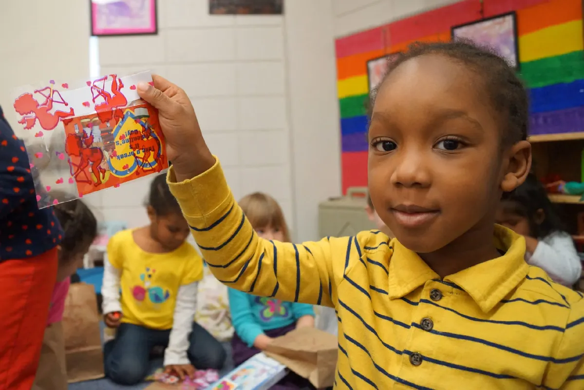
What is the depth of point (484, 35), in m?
1.723
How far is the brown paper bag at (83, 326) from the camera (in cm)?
134.4
